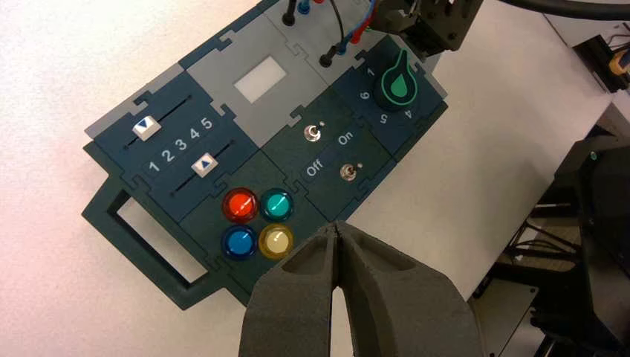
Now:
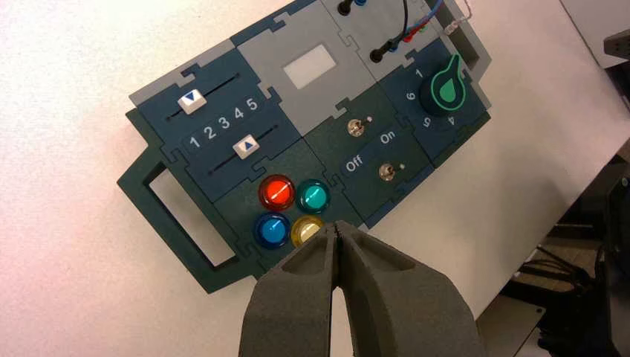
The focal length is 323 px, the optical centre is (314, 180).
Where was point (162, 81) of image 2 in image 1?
[115, 112]
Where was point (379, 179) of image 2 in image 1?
[341, 180]
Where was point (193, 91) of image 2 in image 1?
[146, 118]
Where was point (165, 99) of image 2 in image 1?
[120, 129]
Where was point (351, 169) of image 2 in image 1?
[312, 173]
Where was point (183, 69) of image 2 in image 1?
[135, 98]
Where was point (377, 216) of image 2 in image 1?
[343, 216]
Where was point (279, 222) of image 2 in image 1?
[245, 233]
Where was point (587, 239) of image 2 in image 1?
[561, 213]
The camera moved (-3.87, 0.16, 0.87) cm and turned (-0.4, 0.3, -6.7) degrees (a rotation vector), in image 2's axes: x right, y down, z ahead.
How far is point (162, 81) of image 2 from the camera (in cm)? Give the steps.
Match in image 1: (115, 112)
Lens distortion: small
Corrected for the turn = (115, 112) rotated by (0.4, -0.3, 6.7) degrees = (122, 86)
Disparity in x = 122 − 162 = -40 px
Pixels from centre = 122 − 314 = -192 px
Depth = (focal length × move right − pixels from centre × move ahead) / disparity = (323 × (-3.87) − (-192) × 0.87) / (-40) = (-1250.01 − (-167.04)) / (-40) = -1082.97 / (-40) = 27.1 cm
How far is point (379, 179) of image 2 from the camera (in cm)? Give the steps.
Match in image 1: (341, 180)
Lens distortion: small
Corrected for the turn = (341, 180) rotated by (0.4, -0.3, 6.7) degrees = (339, 181)
Disparity in x = 339 − 379 = -40 px
Pixels from centre = 339 − 314 = 25 px
Depth = (focal length × move right − pixels from centre × move ahead) / disparity = (323 × (-3.87) − 25 × 0.87) / (-40) = (-1250.01 − 21.75) / (-40) = -1271.76 / (-40) = 31.8 cm
